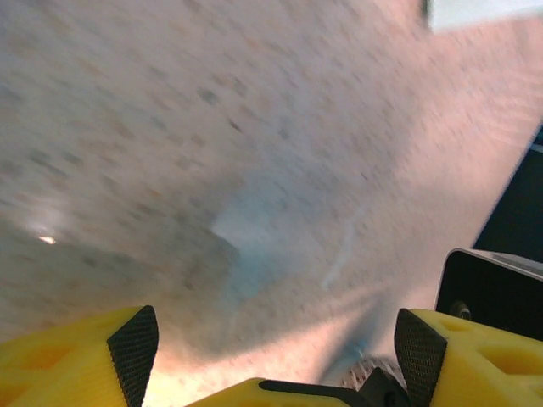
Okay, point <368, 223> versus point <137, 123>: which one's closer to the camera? Point <137, 123>
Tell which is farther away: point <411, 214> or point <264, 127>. Point <411, 214>
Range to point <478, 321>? 100 mm
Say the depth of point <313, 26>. 98 mm
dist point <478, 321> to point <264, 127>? 89 mm
